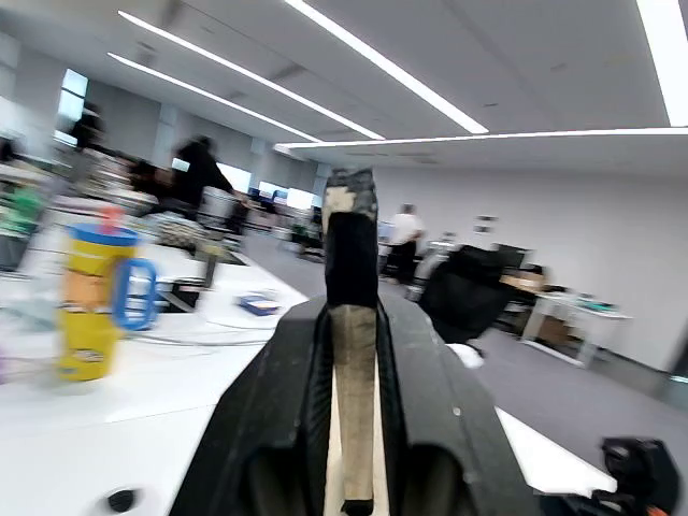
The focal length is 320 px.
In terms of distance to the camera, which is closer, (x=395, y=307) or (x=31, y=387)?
(x=395, y=307)

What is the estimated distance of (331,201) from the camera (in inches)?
3.07

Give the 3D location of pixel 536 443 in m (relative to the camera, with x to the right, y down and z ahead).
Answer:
(0.329, 0.286, 0.576)

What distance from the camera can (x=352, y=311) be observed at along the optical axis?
0.270 feet

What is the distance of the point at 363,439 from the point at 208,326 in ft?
2.285

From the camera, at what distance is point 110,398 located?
42.8 centimetres

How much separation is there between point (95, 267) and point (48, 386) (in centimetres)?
16.8

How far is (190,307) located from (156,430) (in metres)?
0.404

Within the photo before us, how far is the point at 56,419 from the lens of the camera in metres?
0.370

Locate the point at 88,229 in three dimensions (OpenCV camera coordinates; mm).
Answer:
(-336, -67, 418)

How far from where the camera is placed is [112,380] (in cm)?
46.6

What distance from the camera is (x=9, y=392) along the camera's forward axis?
0.390 metres

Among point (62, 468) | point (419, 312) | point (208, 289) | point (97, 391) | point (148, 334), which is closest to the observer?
point (419, 312)

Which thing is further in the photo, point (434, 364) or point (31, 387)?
point (31, 387)

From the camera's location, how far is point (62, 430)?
35.9 centimetres

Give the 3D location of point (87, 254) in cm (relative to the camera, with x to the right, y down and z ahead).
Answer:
(-33.3, -3.4, 41.3)

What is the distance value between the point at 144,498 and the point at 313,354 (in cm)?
35.7

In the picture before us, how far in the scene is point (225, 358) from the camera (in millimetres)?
598

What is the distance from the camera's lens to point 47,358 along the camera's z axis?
1.553ft

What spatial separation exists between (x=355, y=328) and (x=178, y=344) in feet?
2.054

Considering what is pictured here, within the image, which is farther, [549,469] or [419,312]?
[549,469]

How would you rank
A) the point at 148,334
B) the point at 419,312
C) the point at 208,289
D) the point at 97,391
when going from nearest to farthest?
the point at 419,312 < the point at 97,391 < the point at 148,334 < the point at 208,289
